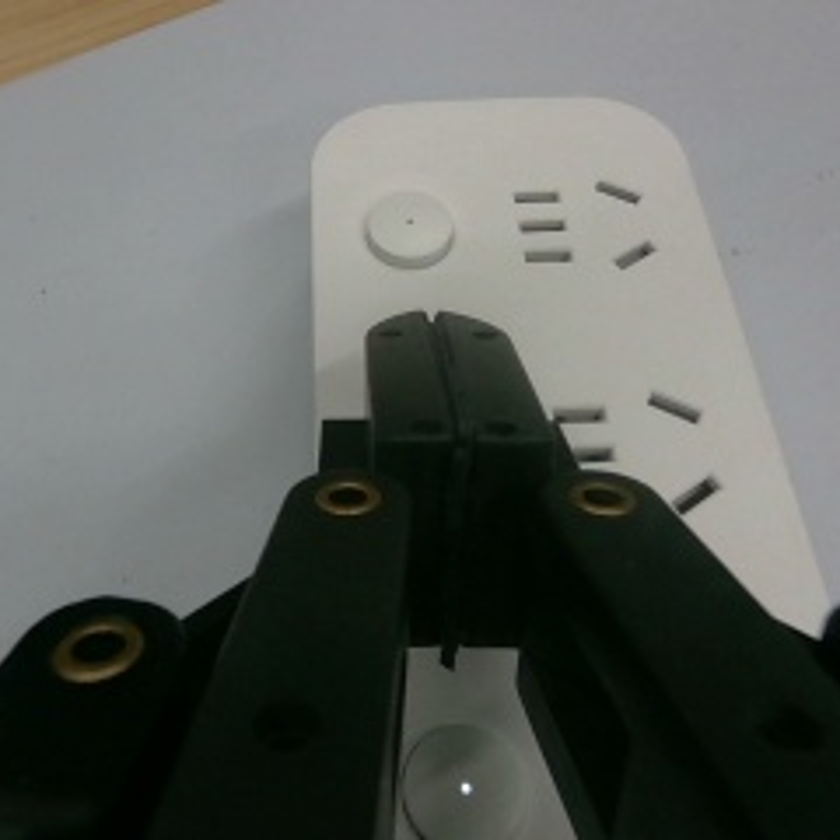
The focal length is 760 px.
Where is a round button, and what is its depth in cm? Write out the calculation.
Position in the image: (411, 225)
Edges: (369, 231), (453, 231)
Size in the image = 453 - 369 = 84 px
Actual size ~ 1.4 cm
Distance from the camera = focal length * actual size / size in the image = 760 * 1.4 / 84 = 12.7 cm
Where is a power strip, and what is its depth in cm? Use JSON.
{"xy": [509, 208], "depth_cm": 13.5}
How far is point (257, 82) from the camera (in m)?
0.195
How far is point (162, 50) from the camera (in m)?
0.202
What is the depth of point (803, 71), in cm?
19.6
